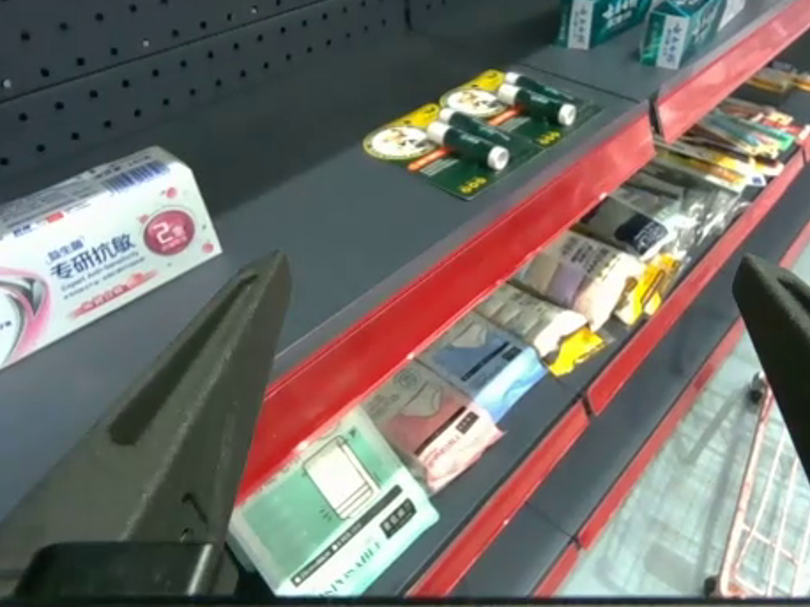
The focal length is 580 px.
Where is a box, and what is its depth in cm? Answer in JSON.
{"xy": [20, 273], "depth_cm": 28.1}
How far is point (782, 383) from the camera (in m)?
0.112
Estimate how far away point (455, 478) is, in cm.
68.7
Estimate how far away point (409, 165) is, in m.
0.421
